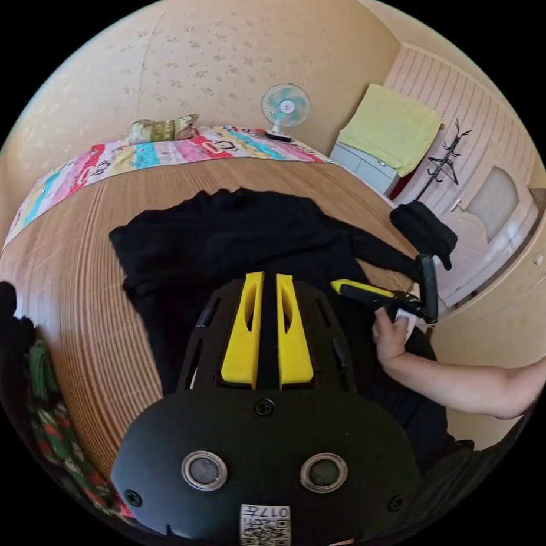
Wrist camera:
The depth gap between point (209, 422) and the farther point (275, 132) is 53 inches.
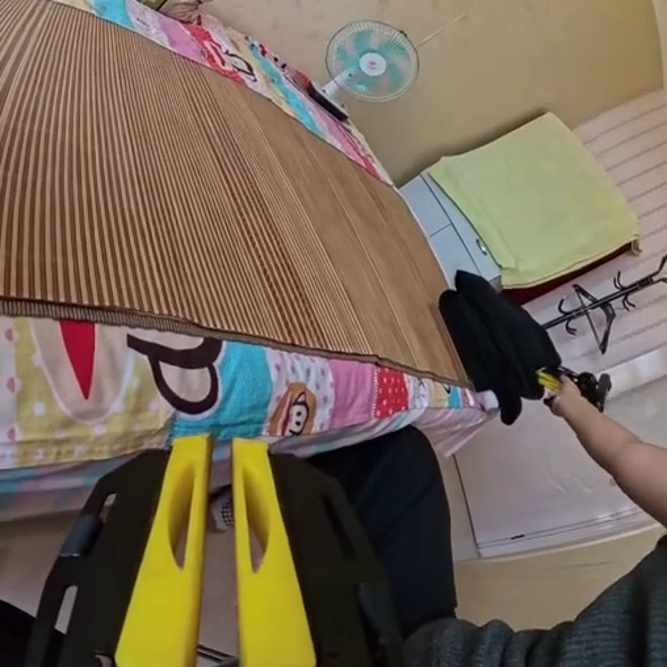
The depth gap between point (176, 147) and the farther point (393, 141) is 84 inches.
